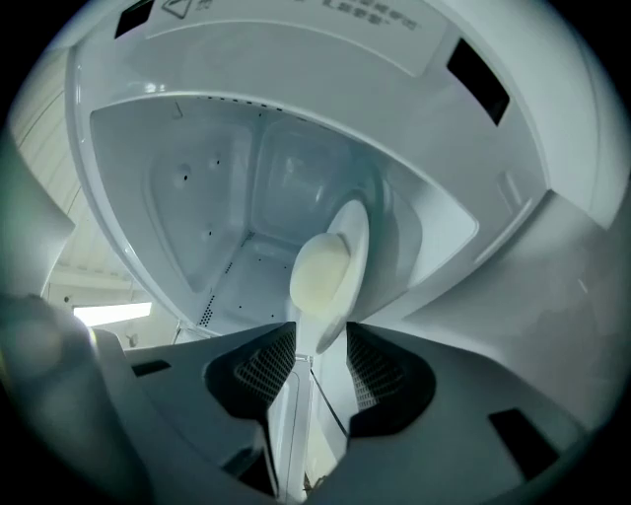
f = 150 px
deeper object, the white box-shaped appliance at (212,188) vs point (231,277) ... point (231,277)
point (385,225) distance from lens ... 10.8cm
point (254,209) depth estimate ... 34.2cm
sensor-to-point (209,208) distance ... 19.9cm
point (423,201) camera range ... 7.5cm
